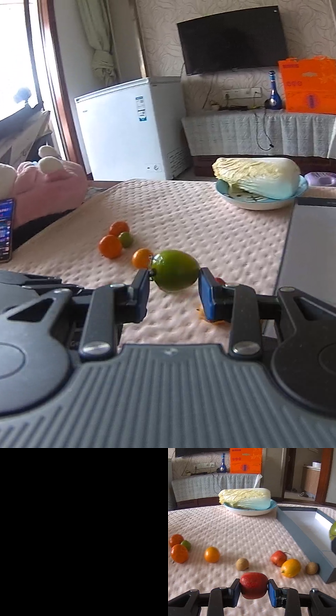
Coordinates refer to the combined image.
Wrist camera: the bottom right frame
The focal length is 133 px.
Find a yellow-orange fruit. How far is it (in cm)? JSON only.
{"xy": [290, 568], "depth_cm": 22.3}
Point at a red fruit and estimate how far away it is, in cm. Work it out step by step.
Pixel: (253, 585)
Endpoints: (253, 572), (253, 599)
Size in pixels = 599 - 572 = 27 px
Real size: about 3.1 cm
Distance = focal length * real size / size in pixels = 133 * 3.1 / 27 = 15.3 cm
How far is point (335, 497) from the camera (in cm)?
237.7
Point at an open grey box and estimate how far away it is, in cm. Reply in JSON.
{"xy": [304, 539], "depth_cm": 29.3}
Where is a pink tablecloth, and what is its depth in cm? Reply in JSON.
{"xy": [219, 528], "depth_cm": 37.2}
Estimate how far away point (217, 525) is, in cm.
39.0
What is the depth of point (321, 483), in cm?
227.9
